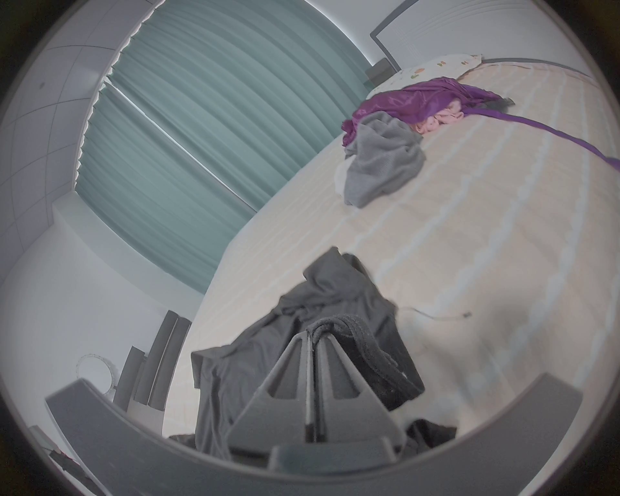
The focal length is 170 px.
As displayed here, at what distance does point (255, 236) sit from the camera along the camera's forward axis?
811 millimetres

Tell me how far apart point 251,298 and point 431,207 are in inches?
17.27

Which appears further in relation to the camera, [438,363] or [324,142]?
[324,142]

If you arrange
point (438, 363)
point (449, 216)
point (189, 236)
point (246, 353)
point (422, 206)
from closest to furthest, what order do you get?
point (438, 363) < point (449, 216) < point (422, 206) < point (246, 353) < point (189, 236)

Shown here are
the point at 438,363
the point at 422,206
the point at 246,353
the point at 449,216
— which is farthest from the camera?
the point at 246,353

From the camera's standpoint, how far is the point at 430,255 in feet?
0.542

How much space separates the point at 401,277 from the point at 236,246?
1056 millimetres

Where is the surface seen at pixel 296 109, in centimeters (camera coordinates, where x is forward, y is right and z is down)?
(112.2, -10.5, -113.2)

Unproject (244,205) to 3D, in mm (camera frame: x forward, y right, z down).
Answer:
(1541, -632, -420)

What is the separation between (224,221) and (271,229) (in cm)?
120.4

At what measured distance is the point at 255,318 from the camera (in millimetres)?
348

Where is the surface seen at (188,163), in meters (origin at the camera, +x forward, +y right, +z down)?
(1.234, -1.119, -0.780)

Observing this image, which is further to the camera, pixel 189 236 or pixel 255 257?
pixel 189 236

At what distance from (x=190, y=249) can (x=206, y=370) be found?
1908mm

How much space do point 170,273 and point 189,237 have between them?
2.704 feet

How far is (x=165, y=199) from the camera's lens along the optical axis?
137.6 centimetres

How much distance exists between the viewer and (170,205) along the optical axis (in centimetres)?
142.7

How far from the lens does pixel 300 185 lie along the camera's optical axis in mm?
801

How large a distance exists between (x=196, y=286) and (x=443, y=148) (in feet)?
9.128

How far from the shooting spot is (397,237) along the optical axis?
0.214 metres

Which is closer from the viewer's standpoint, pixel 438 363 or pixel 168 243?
pixel 438 363

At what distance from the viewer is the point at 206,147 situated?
3.893 feet

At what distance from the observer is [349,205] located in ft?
1.152
